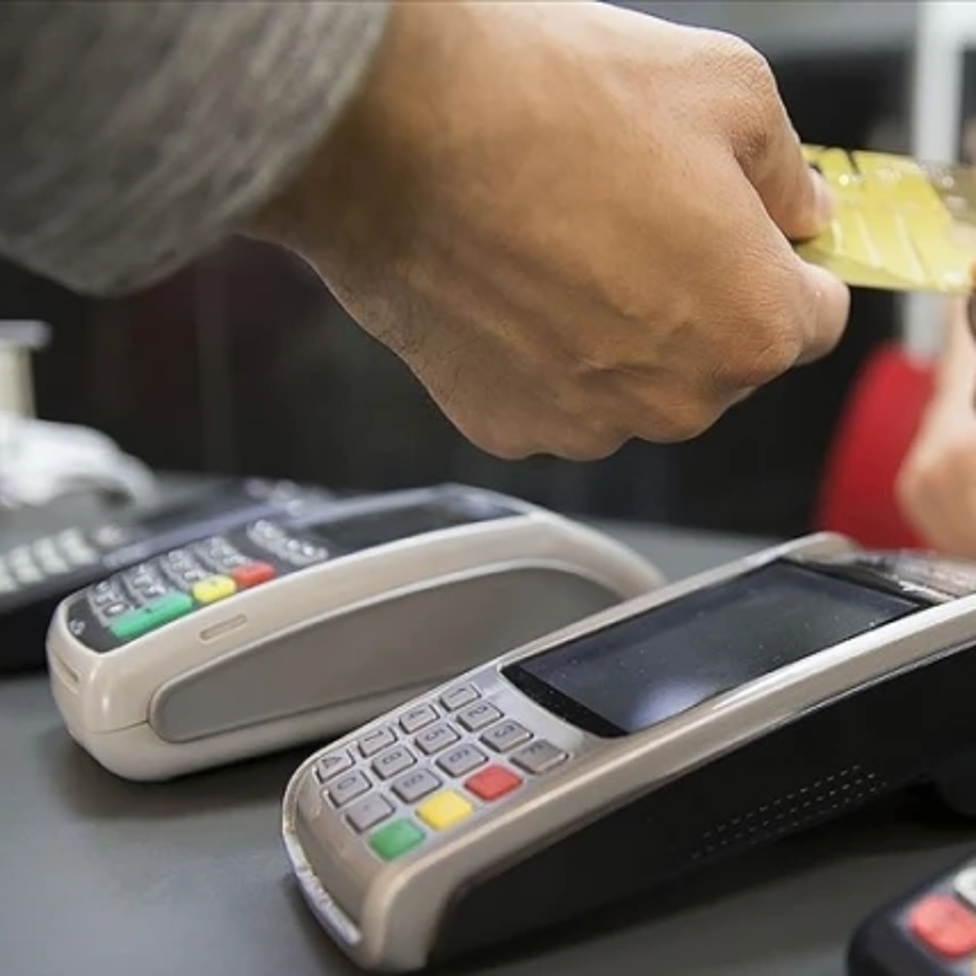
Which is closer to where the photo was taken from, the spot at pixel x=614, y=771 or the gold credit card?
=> The spot at pixel x=614, y=771.
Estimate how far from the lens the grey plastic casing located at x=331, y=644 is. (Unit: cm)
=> 58.4 centimetres.
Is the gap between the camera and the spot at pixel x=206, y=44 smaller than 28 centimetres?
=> Nope.
